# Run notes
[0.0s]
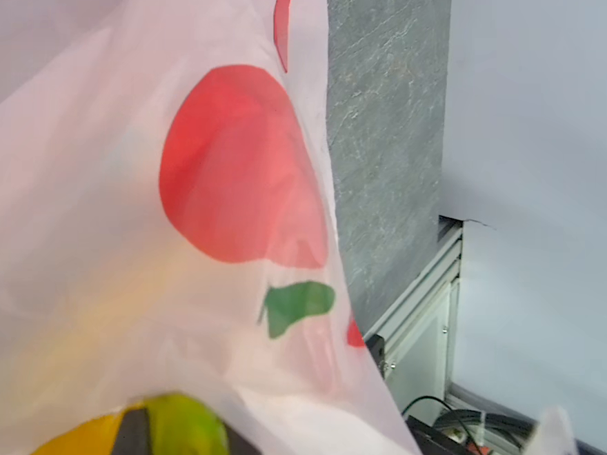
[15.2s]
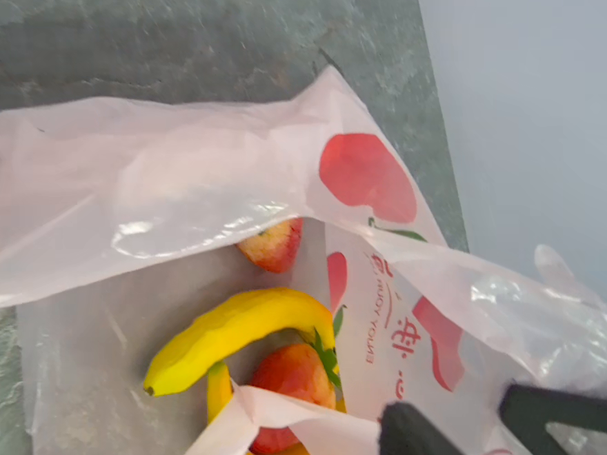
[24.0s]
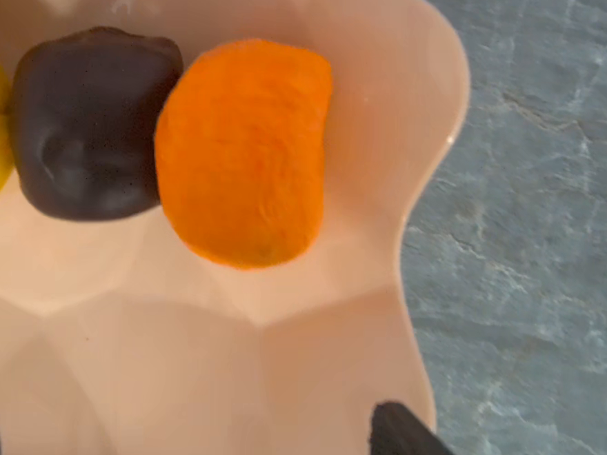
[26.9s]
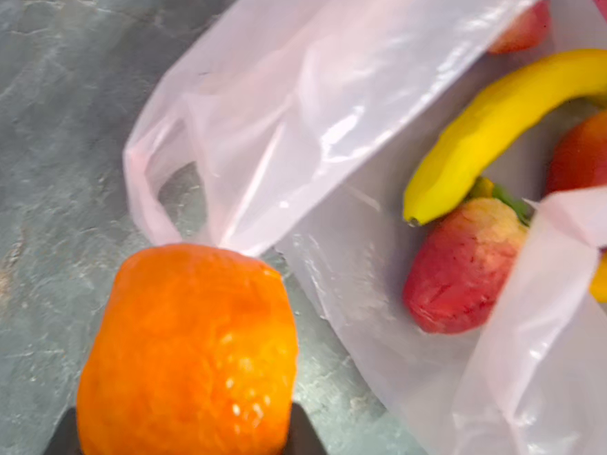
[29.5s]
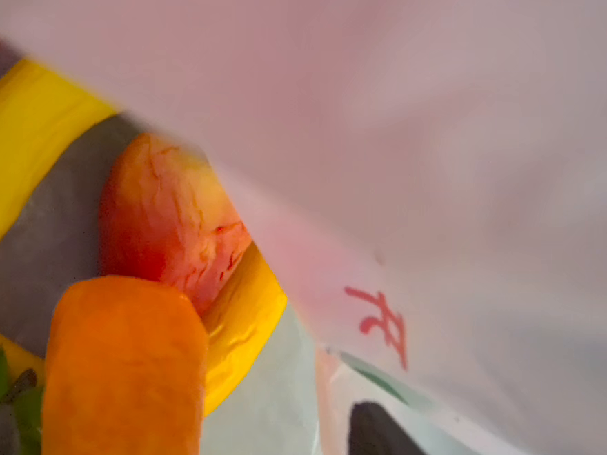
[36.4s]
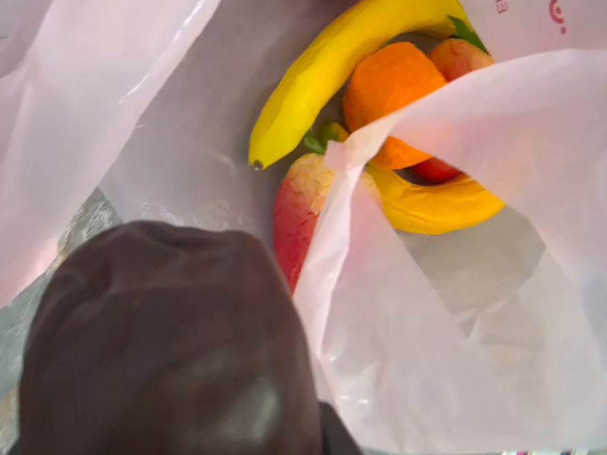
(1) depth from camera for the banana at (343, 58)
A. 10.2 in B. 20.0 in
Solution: A
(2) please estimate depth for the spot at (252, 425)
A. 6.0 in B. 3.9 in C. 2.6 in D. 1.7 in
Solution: C
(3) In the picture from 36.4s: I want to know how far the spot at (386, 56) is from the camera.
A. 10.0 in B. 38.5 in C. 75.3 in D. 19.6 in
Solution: A
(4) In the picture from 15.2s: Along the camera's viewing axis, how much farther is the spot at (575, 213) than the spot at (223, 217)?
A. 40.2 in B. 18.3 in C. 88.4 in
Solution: B
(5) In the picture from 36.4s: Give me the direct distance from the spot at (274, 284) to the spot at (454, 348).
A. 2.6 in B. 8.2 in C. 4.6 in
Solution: C
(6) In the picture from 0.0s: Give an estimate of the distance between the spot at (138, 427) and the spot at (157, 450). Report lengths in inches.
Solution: 0.2 in
